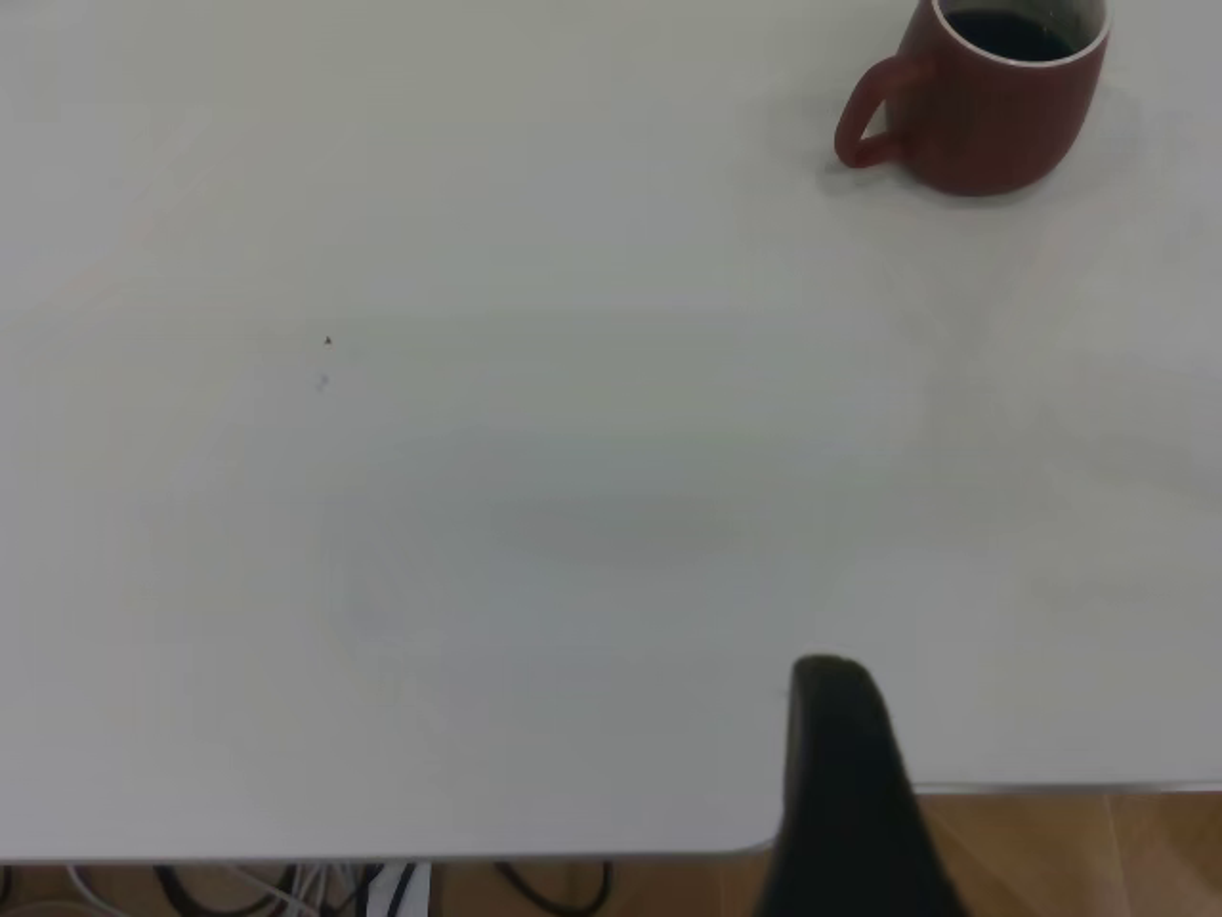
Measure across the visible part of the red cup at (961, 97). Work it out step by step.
Actual size ≈ 10.6 cm
Edges: (852, 97), (1091, 97)
Apparent size = 1091 - 852 = 239 px
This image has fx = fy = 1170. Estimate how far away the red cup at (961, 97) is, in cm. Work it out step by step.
Distance from the camera = focal length * actual size / apparent size = 1170 * 10.6 / 239 = 51.9 cm
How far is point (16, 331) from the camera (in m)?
0.578
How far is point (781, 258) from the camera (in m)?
0.581
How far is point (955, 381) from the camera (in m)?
0.549
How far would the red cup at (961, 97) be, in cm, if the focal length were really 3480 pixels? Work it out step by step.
Distance from the camera = focal length * actual size / apparent size = 3480 * 10.6 / 239 = 154.3 cm
